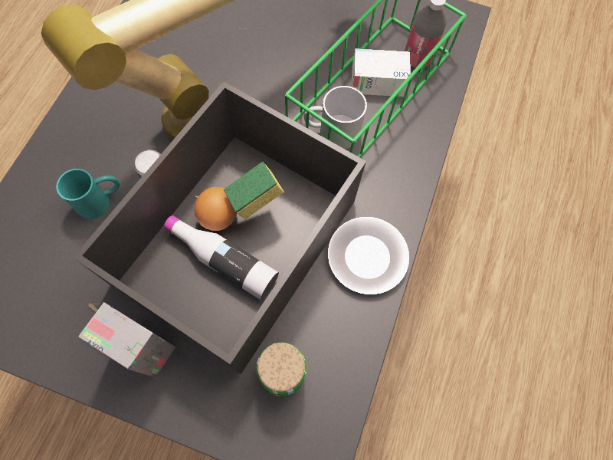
the sponge at (253, 191) range from camera ... 87 cm.
the point at (289, 35)/the box at (126, 341) farther from lens ... The point at (289, 35).
Euclidean distance the box at (126, 341) to the point at (366, 234) ... 48 cm.
estimated depth of the bottle at (425, 33) ... 101 cm.
the mug at (341, 110) distance from lens ... 105 cm.
nearer item, the point at (257, 330) vs the point at (516, 343) ... The point at (257, 330).
the point at (366, 234) distance from viewpoint ... 97 cm.
